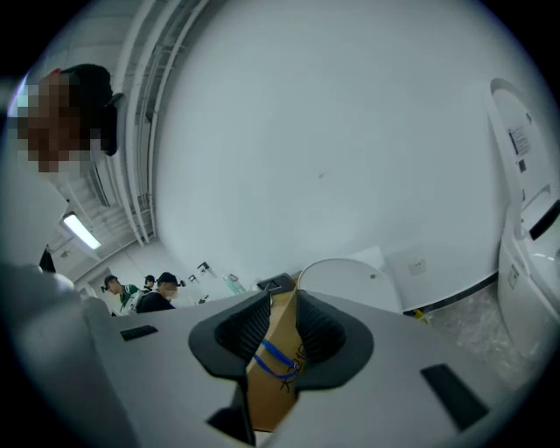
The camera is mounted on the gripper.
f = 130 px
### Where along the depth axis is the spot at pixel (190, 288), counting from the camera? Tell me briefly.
Close to 2.62 metres.

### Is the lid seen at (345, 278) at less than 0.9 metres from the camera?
Yes

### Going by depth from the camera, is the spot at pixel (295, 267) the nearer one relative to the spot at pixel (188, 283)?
Yes

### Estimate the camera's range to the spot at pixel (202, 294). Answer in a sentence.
The spot at pixel (202, 294) sits about 2.65 metres away.

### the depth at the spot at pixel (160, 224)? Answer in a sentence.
I'd say 2.06 metres.

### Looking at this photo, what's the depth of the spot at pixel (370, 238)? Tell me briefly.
Maybe 0.53 metres.

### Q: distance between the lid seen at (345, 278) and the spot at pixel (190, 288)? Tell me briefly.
Roughly 3.53 metres in a straight line.

